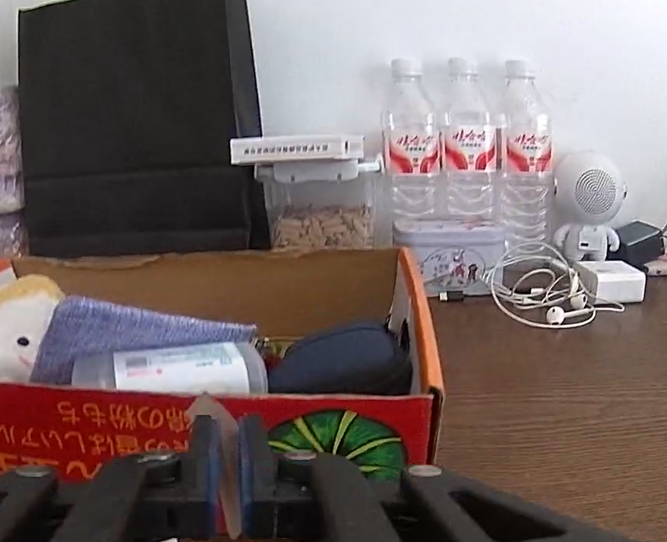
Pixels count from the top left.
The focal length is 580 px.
Range to the spot at x=139, y=166?
A) 55.3 centimetres B) 33.0 centimetres C) 11.7 centimetres D) 19.7 centimetres
A)

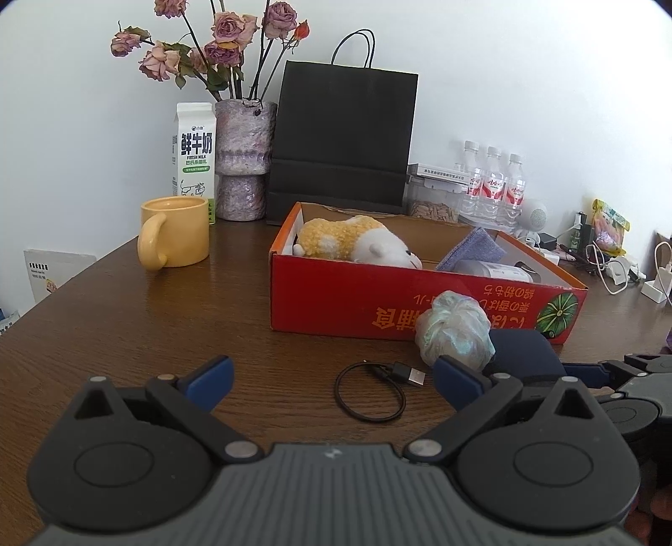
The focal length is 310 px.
Range to the spot at x=240, y=28?
A) 36.5 centimetres B) 24.9 centimetres C) 11.6 centimetres D) 17.0 centimetres
A)

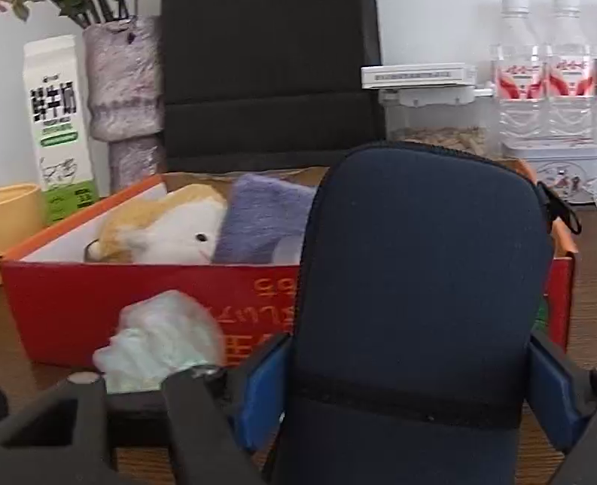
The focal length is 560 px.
Range to the spot at x=137, y=36?
A) 30.1 centimetres B) 63.5 centimetres
B)

